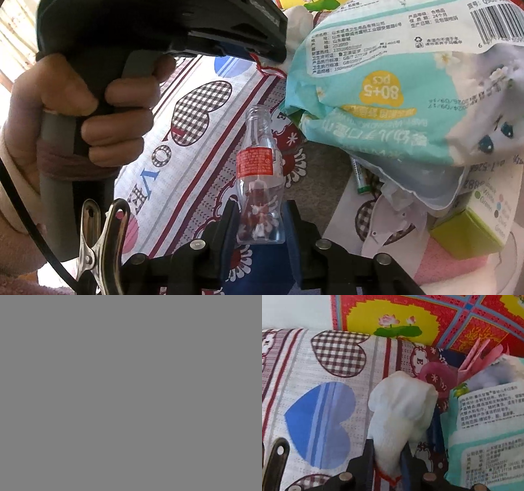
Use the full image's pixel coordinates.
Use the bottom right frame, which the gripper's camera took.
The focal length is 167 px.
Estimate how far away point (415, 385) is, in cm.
11.9
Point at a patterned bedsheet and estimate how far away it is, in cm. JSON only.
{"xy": [288, 385], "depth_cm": 15.6}
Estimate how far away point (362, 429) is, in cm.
15.2
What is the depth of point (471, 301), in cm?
13.7
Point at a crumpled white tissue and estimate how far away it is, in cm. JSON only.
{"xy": [401, 412], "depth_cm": 11.7}
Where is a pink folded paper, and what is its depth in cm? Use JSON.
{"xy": [478, 355], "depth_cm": 15.5}
